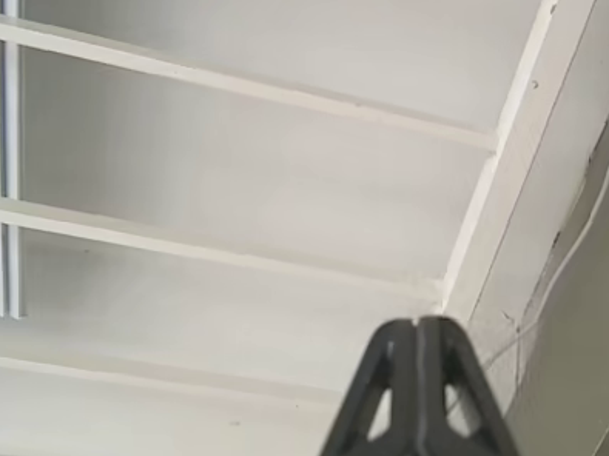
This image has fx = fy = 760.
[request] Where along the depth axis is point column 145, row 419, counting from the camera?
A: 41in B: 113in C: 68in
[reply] A
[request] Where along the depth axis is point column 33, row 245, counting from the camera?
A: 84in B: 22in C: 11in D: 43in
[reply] D
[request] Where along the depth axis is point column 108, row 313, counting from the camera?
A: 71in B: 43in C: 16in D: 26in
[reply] B
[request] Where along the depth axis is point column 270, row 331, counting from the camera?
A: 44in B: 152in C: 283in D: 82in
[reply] A
